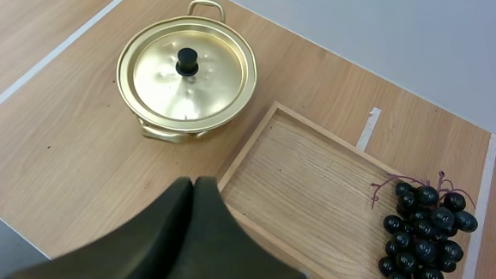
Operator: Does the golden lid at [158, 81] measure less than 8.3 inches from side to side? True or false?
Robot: true
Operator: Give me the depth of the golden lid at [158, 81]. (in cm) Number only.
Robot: 39.2
